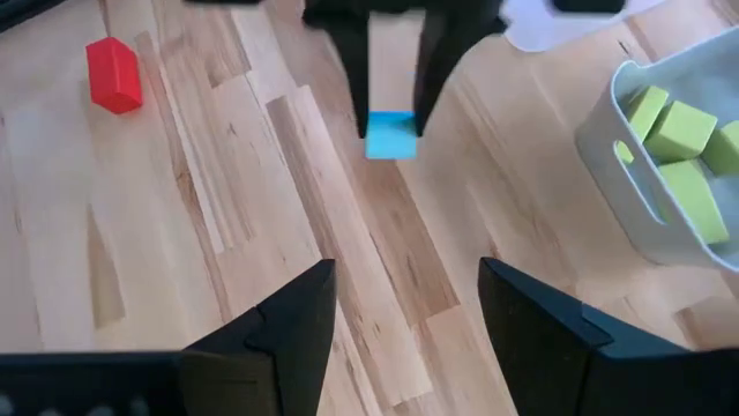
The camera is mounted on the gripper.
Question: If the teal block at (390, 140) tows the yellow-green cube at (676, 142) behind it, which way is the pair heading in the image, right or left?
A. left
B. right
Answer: A.

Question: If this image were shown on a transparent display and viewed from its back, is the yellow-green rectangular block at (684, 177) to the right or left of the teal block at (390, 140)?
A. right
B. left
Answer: B.

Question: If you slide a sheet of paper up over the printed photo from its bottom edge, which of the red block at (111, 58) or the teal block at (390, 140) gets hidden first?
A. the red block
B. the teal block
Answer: B.

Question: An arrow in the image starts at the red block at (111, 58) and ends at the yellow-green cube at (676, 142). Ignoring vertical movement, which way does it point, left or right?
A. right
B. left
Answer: A.

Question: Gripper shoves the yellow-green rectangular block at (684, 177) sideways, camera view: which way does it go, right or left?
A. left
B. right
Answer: B.

